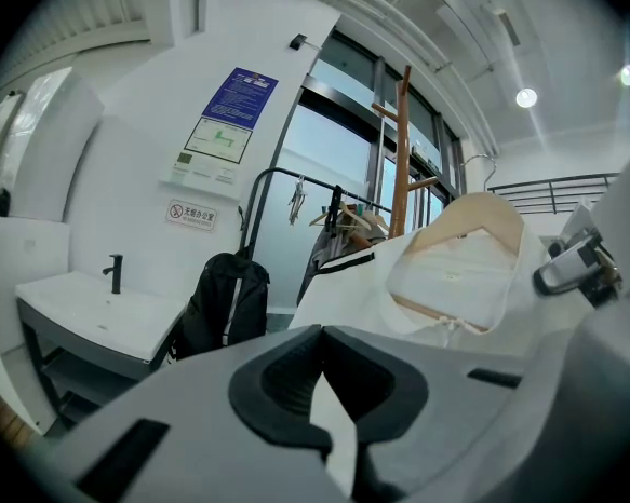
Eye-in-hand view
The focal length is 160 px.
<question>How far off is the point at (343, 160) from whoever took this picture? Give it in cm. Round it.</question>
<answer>~141 cm</answer>
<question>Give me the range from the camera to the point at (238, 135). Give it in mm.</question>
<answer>~699 mm</answer>
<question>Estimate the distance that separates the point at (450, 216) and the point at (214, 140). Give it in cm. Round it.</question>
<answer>~98 cm</answer>
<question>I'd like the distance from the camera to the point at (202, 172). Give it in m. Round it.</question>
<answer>~0.65 m</answer>
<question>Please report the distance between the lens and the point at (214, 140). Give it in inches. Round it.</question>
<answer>~26 in</answer>
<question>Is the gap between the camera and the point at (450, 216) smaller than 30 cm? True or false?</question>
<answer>true</answer>
